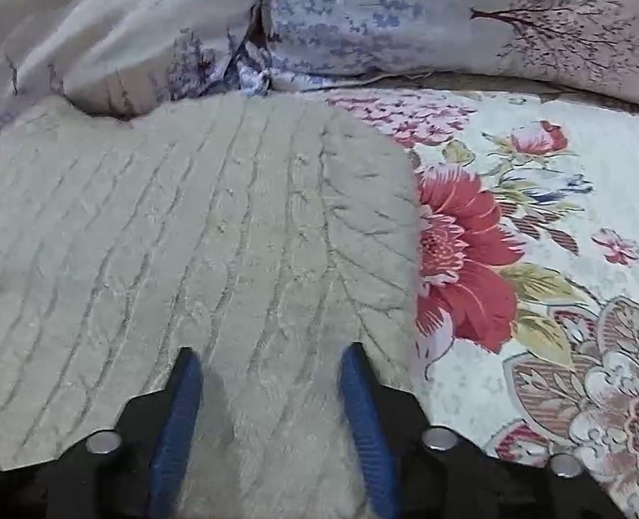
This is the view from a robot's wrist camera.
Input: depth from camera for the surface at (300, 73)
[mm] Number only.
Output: 301
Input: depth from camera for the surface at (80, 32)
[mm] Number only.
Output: 244
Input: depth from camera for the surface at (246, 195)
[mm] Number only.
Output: 165
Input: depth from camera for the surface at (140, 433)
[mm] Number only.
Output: 78
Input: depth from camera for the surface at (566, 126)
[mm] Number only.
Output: 253
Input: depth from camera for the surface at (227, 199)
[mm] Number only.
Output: 164
